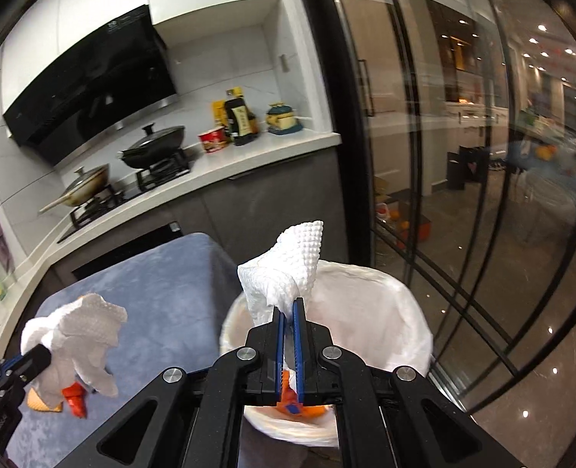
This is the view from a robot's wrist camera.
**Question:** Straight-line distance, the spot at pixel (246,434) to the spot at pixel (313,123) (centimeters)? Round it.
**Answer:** approx 98 cm

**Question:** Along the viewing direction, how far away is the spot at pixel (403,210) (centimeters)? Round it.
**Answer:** It's roughly 68 cm from the lens.

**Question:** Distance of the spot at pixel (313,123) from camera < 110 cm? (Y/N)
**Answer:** Y

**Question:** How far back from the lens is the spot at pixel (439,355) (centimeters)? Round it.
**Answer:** Roughly 64 cm from the viewpoint.

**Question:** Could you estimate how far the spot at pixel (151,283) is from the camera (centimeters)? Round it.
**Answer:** The spot at pixel (151,283) sits about 41 cm away.

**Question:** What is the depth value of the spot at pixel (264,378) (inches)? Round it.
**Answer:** Somewhere near 3 in.

